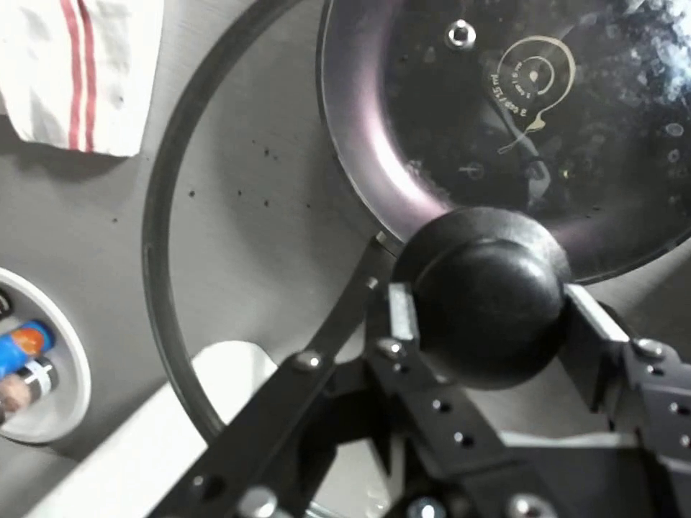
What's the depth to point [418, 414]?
I'd say 0.094 metres.

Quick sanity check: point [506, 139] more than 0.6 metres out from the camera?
No.

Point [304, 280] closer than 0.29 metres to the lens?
No.

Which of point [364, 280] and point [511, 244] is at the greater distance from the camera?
Point [364, 280] is further away.

